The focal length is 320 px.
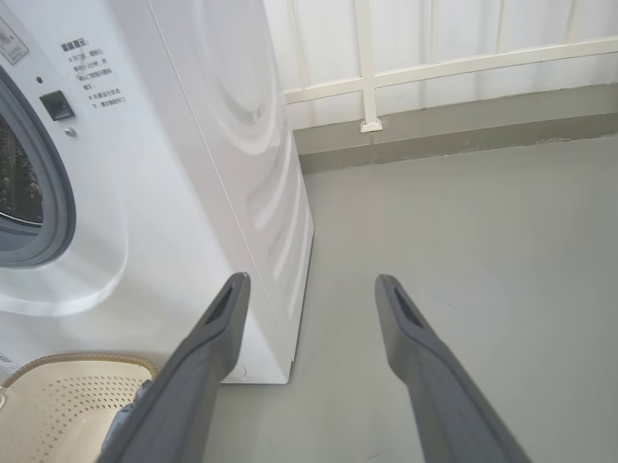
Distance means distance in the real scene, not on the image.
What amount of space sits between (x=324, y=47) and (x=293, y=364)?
3.060 feet

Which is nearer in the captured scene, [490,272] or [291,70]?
[490,272]

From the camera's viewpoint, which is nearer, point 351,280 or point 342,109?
point 351,280

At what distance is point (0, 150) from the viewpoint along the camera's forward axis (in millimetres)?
453

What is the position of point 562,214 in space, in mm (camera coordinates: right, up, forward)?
(544, 37, 684)

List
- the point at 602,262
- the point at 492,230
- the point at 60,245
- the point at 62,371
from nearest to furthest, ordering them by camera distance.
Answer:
the point at 60,245
the point at 62,371
the point at 602,262
the point at 492,230

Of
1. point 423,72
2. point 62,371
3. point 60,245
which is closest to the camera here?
point 60,245

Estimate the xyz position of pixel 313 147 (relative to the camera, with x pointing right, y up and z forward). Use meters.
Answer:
(0.015, 0.280, 1.063)

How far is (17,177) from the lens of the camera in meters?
0.464

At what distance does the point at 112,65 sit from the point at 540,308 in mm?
651

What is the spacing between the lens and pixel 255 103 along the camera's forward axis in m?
0.438

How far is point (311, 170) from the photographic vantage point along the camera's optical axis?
1072 mm

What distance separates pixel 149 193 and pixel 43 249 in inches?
7.99

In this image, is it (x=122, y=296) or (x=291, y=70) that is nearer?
(x=122, y=296)

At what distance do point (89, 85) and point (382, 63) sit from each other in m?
0.974

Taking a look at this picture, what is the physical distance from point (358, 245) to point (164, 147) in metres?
0.548

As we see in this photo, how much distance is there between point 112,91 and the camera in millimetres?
233

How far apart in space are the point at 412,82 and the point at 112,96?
0.978 meters

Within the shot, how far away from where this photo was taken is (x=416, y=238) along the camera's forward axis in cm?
72.2

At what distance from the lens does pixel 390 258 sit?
2.268 ft

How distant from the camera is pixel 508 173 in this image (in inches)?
33.54

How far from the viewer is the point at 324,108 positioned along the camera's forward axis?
3.731 feet

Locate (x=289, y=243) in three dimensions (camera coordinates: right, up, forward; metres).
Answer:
(-0.034, -0.021, 0.568)
